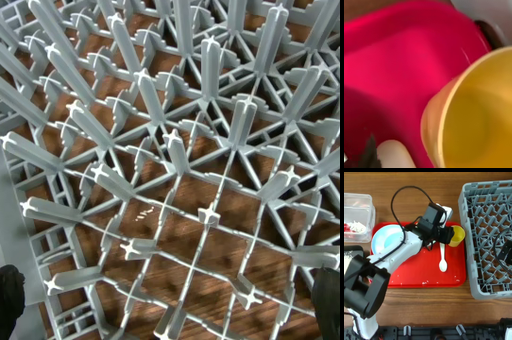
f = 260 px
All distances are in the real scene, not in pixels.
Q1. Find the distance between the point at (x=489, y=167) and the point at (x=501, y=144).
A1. 1.6 centimeters

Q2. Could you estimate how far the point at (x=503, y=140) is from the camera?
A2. 15.8 centimeters

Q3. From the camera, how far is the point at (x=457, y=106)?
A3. 16.9 centimeters

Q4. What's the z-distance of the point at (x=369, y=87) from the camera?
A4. 17.4 centimeters

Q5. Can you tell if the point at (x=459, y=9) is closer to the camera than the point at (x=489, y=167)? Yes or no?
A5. no

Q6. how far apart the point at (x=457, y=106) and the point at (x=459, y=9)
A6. 6.8 centimeters

